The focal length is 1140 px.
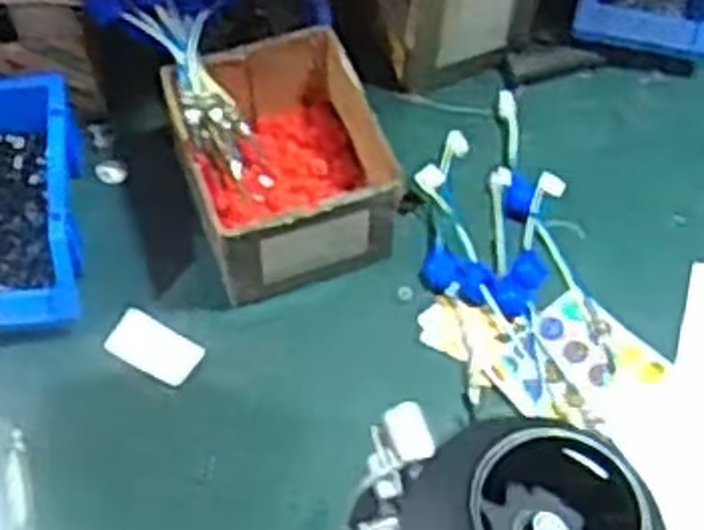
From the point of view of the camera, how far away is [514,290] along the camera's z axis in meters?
0.836

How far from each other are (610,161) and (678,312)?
0.141 m

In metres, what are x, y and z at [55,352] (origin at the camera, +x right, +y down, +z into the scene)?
(-0.214, 0.063, 0.818)

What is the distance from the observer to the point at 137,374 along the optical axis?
81.2 centimetres

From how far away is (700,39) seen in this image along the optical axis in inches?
35.80

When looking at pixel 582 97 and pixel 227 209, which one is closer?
pixel 227 209

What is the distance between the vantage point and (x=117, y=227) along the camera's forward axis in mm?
883

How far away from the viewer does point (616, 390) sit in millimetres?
811

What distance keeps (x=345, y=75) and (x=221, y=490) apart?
1.027ft

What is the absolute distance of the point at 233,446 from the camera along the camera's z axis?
0.790 m

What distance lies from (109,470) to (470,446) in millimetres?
396

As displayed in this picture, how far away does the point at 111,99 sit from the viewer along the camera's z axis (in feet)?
2.952

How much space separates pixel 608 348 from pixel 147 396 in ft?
1.095

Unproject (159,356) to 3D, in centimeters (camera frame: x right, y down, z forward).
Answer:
(-13.8, 6.6, 81.5)

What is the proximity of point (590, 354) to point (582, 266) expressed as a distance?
0.077m

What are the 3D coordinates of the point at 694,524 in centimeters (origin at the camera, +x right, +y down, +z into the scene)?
(23.1, 17.5, 75.7)

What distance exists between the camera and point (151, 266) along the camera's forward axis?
0.870 metres

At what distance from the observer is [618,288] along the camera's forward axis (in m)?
0.860

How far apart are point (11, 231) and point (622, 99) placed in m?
0.494

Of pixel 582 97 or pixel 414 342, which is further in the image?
pixel 582 97
